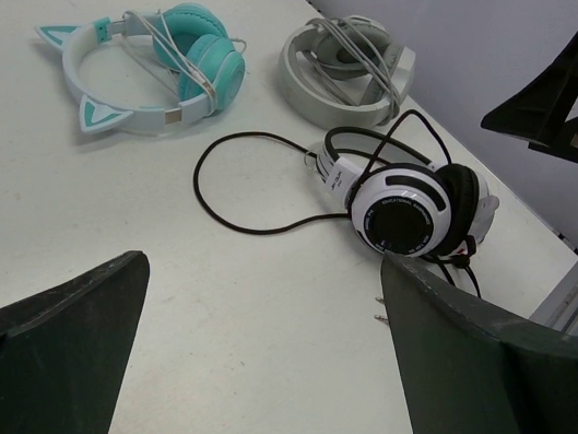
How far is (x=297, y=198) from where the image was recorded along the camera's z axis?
0.478m

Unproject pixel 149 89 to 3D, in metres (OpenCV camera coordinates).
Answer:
(-0.164, -0.149, 0.495)

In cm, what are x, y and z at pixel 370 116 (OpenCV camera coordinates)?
(10.6, -13.1, 55.9)

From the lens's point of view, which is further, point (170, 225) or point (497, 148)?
point (497, 148)

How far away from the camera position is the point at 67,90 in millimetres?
445

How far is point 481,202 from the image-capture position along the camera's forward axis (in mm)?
432

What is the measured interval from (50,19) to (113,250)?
0.339 m

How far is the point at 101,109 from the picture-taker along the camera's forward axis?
40.9cm

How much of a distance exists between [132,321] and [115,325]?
1.6 centimetres

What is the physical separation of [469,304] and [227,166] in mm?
392

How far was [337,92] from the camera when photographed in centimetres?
64.2

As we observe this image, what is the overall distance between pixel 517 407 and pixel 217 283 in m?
0.325

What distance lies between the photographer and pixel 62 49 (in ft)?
1.455

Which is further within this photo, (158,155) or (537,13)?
(537,13)

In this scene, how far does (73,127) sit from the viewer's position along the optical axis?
1.372ft

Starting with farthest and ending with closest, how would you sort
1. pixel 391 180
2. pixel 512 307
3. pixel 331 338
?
pixel 512 307 → pixel 391 180 → pixel 331 338

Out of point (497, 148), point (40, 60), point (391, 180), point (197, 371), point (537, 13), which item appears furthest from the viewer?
point (497, 148)

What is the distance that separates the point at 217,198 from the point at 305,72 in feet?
1.009

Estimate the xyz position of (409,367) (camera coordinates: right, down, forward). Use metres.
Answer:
(0.033, 0.041, 0.118)

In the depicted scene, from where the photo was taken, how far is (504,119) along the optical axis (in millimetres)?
383

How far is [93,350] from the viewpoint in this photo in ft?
0.357

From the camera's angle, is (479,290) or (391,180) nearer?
(391,180)

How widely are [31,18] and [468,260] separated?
58.5 centimetres
